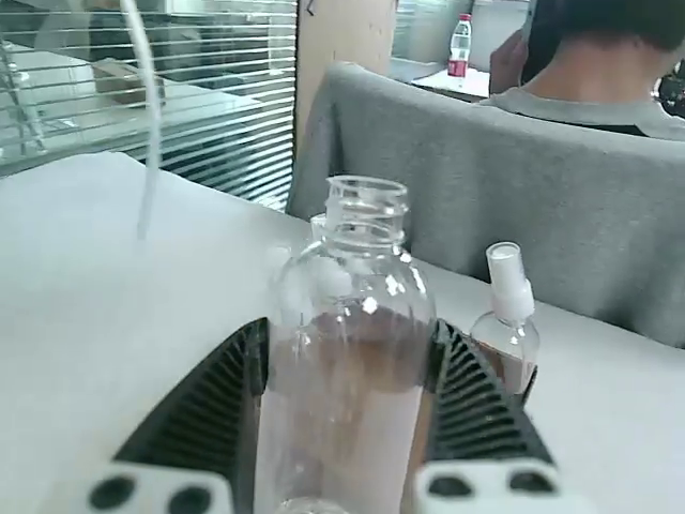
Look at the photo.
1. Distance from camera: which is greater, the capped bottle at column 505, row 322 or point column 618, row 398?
point column 618, row 398
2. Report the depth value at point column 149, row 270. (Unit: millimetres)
512 mm
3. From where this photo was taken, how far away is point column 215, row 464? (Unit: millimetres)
84 mm
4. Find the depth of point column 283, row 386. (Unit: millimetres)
130 mm
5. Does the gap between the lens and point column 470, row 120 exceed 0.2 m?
yes
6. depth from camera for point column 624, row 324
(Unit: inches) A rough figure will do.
20 in
